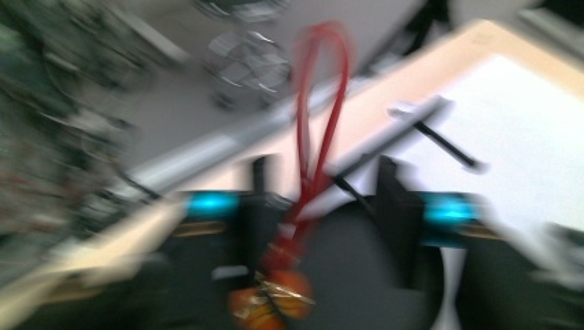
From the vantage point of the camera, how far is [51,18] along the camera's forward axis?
1.069m

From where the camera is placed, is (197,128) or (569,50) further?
(569,50)

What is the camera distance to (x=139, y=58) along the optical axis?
4.470 ft

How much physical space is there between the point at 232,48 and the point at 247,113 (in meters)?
0.361

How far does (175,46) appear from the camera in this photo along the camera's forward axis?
1.344 meters

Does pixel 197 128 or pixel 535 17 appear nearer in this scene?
pixel 197 128

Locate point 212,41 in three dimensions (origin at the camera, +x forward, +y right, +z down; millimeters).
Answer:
(1460, -389, -605)

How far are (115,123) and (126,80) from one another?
24.0cm

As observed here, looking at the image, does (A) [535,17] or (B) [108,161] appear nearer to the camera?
(B) [108,161]

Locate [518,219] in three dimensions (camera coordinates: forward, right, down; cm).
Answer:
(35.7, 27.2, 6.5)

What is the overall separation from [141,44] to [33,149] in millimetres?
651

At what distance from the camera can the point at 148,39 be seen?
53.34 inches

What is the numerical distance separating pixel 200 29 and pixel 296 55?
1.690 ft

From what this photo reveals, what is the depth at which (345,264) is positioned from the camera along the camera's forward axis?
315mm

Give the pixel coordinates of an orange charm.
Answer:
(289, 290)

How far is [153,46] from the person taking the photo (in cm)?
136.4

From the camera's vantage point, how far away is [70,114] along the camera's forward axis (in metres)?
1.163

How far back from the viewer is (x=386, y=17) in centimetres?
168.4
